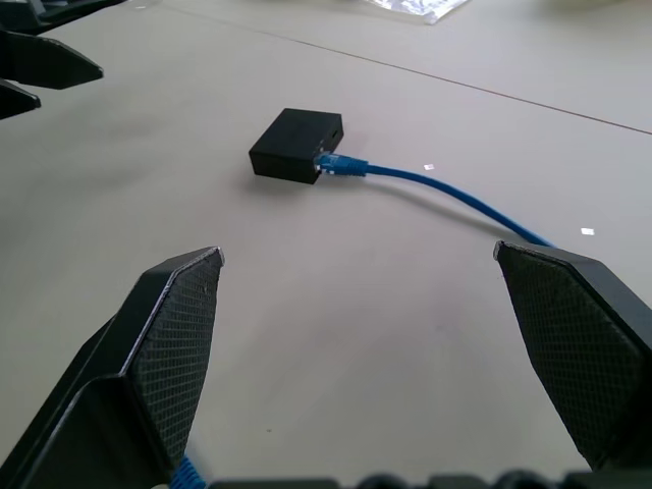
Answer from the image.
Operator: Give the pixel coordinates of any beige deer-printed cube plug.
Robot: I can't tell, because I don't see any beige deer-printed cube plug.
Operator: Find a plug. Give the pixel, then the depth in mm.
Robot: column 340, row 164, 237 millimetres
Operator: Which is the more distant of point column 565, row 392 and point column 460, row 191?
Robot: Point column 460, row 191 lies farther out.
